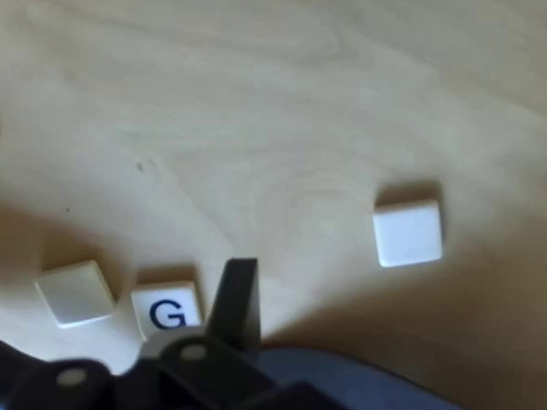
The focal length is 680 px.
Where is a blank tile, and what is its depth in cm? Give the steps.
Position in the image: (407, 223)
Opposite edges: (375, 239), (440, 229)
Size in the image = √((440 - 375)² + (239 - 229)²) = 66 px
Real size ≈ 1.9 cm
Depth = focal length × real size / size in the image = 680 × 1.9 / 66 = 19.6 cm
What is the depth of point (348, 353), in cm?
22.1
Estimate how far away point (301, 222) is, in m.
0.199
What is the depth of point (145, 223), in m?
0.199
